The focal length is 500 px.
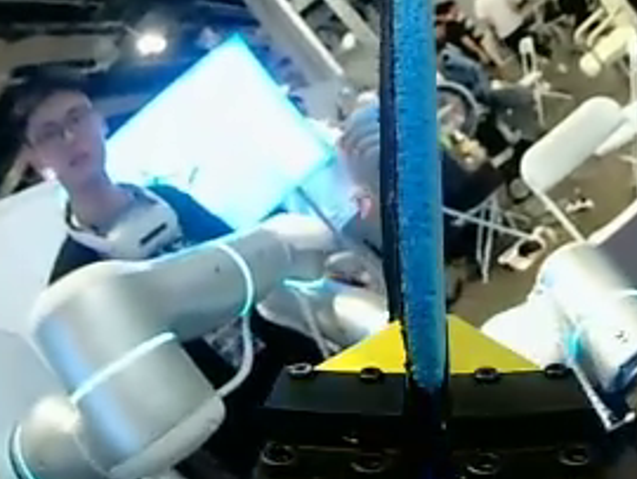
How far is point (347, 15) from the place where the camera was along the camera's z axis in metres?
6.72

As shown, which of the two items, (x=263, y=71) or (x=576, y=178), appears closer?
(x=263, y=71)

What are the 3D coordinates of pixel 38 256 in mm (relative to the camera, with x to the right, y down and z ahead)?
(-1992, 215, 3134)

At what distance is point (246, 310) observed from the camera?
0.60 meters

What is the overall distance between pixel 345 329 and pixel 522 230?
250.3 cm

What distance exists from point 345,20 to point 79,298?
711.2 centimetres

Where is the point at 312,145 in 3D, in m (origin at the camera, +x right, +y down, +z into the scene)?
(-0.026, -0.375, 1.970)

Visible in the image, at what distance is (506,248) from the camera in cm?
292.5

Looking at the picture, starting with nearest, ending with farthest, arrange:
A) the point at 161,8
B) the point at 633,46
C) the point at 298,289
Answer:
the point at 298,289 < the point at 633,46 < the point at 161,8

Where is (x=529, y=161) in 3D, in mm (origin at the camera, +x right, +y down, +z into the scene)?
(708, -252, 1551)

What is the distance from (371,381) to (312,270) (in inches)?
25.77

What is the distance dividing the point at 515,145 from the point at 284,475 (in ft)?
12.80

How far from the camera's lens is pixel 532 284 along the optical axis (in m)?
2.41

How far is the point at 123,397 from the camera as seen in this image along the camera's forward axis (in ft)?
1.27

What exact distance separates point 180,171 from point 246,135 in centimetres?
30.2

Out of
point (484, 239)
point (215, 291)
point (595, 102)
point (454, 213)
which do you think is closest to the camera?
point (215, 291)

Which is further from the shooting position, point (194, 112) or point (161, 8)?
point (161, 8)

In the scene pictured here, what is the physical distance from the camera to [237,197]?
1.96 m

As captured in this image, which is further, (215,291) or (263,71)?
(263,71)

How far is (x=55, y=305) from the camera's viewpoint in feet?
1.28

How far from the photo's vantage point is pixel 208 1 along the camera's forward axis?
238.53 inches

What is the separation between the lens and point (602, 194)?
2.50 metres

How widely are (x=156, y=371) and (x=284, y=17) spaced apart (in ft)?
20.03
